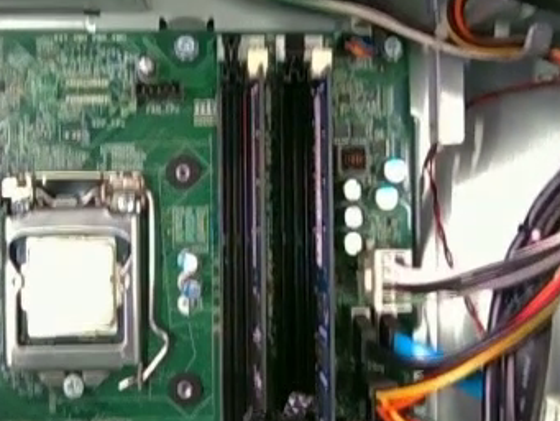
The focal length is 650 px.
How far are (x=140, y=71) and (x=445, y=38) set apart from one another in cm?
10.4

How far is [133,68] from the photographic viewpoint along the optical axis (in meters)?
0.22

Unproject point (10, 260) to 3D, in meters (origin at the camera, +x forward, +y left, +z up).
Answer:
(0.214, 0.090, -0.017)

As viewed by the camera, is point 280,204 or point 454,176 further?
point 454,176

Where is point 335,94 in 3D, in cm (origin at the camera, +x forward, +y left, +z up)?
(23.1, -2.0, 4.1)

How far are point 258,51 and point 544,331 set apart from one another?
119mm

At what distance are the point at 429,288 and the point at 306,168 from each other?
55mm

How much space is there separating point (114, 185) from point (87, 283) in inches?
1.36

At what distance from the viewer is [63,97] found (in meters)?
0.22

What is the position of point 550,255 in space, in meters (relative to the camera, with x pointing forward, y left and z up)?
(0.183, -0.074, -0.012)

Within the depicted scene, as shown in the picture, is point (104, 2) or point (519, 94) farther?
point (519, 94)

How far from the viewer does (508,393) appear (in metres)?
0.19

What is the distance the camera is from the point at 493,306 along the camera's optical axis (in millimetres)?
197

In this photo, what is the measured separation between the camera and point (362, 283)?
22.4 cm

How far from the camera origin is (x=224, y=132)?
8.83 inches

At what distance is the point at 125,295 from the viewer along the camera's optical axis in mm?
220

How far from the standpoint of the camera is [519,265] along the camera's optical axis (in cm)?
18.5

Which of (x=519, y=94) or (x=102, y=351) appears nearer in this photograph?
(x=102, y=351)

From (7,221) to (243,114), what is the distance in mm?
88

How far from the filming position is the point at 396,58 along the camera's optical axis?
0.23 metres

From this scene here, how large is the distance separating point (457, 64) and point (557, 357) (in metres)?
0.12
